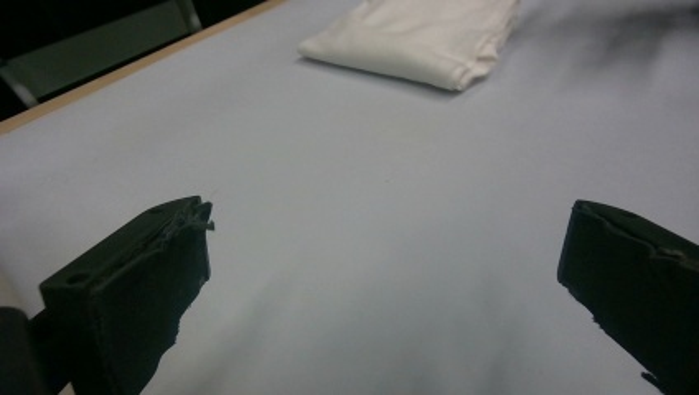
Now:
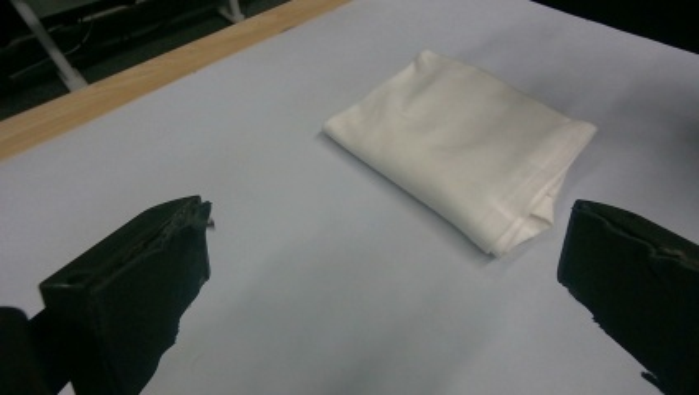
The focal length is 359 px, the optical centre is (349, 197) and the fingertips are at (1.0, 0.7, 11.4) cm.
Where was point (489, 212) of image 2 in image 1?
[442, 59]
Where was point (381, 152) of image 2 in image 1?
[349, 47]
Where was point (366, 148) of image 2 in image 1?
[336, 50]
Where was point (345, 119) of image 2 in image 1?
[317, 41]
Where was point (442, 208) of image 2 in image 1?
[404, 68]
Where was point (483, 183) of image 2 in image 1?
[435, 44]
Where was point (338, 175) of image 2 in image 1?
[317, 78]
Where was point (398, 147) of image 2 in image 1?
[362, 40]
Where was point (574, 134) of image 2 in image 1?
[503, 4]
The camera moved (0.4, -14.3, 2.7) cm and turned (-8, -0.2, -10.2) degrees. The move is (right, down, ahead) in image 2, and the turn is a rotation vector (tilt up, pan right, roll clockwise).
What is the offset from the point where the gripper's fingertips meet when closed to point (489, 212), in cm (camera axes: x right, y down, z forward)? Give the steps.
In image 1: (442, 59)
Lens distortion: small
Corrected for the turn = (442, 59) rotated by (8, 0.2, 10.2) degrees = (478, 19)
Disparity in y = 19 - 212 = -193 px
Pixels from centre = 19 - 197 = -178 px
Depth = (focal length × move down - pixels from centre × move ahead) / disparity = (359 × (-14.3) - (-178) × 2.7) / (-193) = (-5133.7 - (-480.6)) / (-193) = -4653.1 / (-193) = 24.1 cm
Right of the camera = (x - centre x) × depth / focal length = (489 - 349) × 24.1 / 359 = 9.4 cm
Down from the camera = (y - centre y) × depth / focal length = (212 - 197) × 24.1 / 359 = 1.0 cm
From the fingertips = (right, down, depth) - fingertips = (9.4, 1.0, 24.1) - (1.0, 0.7, 11.4) = (8.4, 0.3, 12.7) cm
Is that point where the fingertips would close? no
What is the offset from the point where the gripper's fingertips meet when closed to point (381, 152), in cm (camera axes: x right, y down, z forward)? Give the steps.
In image 1: (349, 47)
Lens distortion: small
Corrected for the turn = (349, 47) rotated by (8, 0.2, 10.2) degrees = (383, -13)
Disparity in y = -13 - 152 = -165 px
Pixels from centre = -13 - 197 = -210 px
Depth = (focal length × move down - pixels from centre × move ahead) / disparity = (359 × (-14.3) - (-210) × 2.7) / (-165) = (-5133.7 - (-567)) / (-165) = -4566.7 / (-165) = 27.7 cm
Right of the camera = (x - centre x) × depth / focal length = (381 - 349) × 27.7 / 359 = 2.5 cm
Down from the camera = (y - centre y) × depth / focal length = (152 - 197) × 27.7 / 359 = -3.5 cm
From the fingertips = (right, down, depth) - fingertips = (2.5, -3.5, 27.7) - (1.0, 0.7, 11.4) = (1.5, -4.2, 16.3) cm
Is that point where the fingertips would close? no
